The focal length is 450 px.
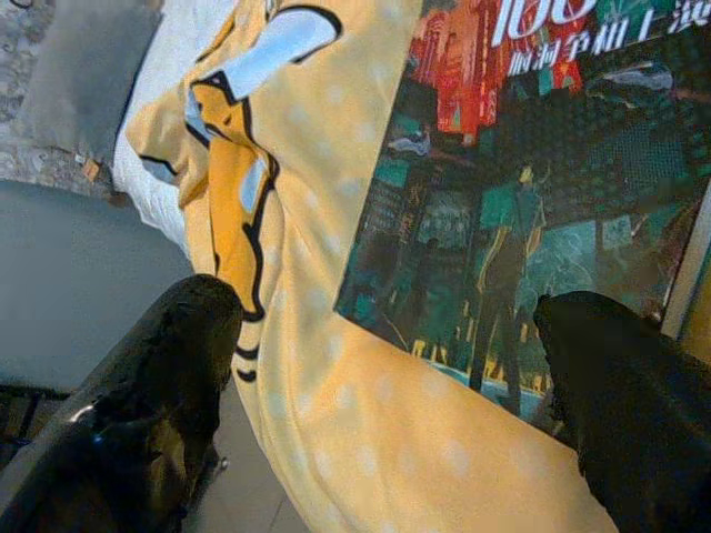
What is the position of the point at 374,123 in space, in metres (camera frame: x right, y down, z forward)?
(0.009, -0.067, 0.216)

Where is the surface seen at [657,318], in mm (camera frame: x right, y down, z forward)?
(67, 12, 99)

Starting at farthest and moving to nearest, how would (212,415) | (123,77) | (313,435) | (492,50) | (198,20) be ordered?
1. (123,77)
2. (198,20)
3. (313,435)
4. (492,50)
5. (212,415)

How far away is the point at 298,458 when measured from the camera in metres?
0.215

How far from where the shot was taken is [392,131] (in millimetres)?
207

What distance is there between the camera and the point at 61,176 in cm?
107.8

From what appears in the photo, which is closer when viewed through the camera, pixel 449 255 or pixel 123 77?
pixel 449 255

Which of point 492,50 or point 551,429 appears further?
point 492,50

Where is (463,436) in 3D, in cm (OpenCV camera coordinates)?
(3.4, 5.5, 14.2)

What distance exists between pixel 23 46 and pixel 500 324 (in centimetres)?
121.5

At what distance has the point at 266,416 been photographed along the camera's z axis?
0.232 meters

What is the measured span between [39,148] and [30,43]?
222 mm

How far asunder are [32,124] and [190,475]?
1.215 metres

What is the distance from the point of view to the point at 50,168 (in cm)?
106.6

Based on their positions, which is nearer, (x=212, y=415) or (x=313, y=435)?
(x=212, y=415)

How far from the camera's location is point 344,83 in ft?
0.744

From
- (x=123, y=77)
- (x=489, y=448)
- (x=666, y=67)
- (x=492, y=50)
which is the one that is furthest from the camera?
(x=123, y=77)

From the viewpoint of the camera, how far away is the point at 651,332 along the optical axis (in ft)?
0.239

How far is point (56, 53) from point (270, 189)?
3.358 feet

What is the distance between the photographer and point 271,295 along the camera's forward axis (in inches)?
9.40

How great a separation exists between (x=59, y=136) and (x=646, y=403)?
1.230 m

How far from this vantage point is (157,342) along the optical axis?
2.75 inches

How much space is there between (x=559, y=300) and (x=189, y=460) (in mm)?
75
